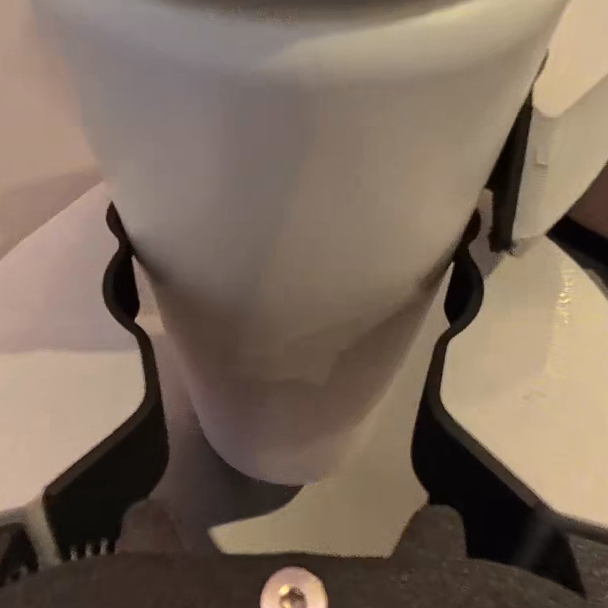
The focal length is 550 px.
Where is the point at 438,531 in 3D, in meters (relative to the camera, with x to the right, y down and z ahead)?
(0.014, 0.023, 0.063)

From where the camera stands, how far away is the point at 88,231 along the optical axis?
10.4cm

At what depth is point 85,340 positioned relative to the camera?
0.083 meters

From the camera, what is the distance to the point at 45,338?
8.3cm

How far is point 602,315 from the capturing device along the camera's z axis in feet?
0.296

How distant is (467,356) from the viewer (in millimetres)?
83

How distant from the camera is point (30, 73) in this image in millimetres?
273

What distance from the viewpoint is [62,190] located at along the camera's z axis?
25.1 centimetres

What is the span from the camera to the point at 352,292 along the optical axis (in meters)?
0.085

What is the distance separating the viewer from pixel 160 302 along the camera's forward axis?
11.1 centimetres
